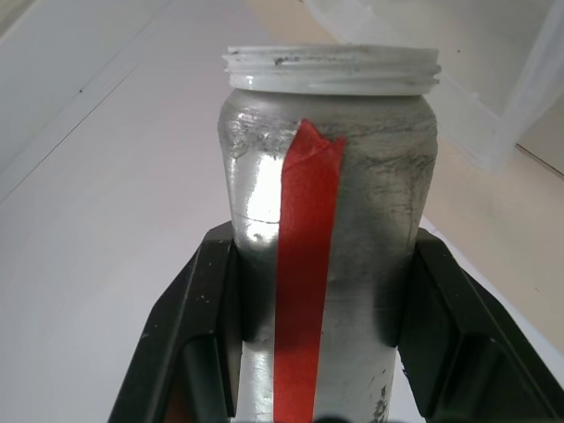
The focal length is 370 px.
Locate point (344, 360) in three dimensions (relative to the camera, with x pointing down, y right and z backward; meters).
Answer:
(0.033, 0.014, -0.079)

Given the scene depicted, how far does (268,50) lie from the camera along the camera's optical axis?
61 mm

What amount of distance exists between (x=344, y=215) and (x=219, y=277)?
0.086ft

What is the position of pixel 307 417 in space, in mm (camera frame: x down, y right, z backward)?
(50, 6, -87)

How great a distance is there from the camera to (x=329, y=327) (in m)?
0.074

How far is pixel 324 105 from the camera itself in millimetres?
61

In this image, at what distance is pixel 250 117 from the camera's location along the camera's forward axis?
65mm

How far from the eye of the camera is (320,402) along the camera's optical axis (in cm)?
8.5

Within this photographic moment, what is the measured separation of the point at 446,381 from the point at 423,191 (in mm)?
35

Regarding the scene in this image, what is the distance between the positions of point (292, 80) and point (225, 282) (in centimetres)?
3.8

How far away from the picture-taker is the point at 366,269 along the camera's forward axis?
0.069 metres

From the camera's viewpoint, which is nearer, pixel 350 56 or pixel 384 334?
pixel 350 56

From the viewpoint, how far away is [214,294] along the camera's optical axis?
2.57 inches

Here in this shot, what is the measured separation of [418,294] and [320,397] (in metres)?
0.033

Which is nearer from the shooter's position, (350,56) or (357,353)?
(350,56)

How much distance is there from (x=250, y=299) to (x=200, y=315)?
0.063 ft

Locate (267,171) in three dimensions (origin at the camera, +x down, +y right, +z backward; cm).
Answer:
(-0.7, -0.2, -6.4)

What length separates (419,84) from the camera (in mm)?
63

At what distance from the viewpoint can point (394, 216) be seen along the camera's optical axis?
0.066m

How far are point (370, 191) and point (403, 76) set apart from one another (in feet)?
0.066
